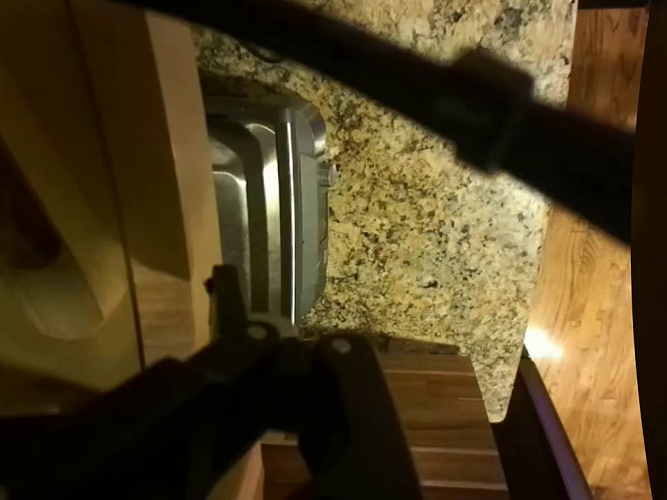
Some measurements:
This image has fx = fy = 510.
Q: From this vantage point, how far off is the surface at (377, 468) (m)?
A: Looks like 0.079 m.
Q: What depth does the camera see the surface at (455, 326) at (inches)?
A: The camera is 26.6 in from the surface at (455, 326).
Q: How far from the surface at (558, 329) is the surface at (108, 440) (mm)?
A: Around 1623 mm, point to point.
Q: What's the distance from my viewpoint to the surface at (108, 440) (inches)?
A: Approximately 3.4 in.
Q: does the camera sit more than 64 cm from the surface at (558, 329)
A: yes
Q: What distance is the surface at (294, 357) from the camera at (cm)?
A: I'd estimate 11.4 cm.
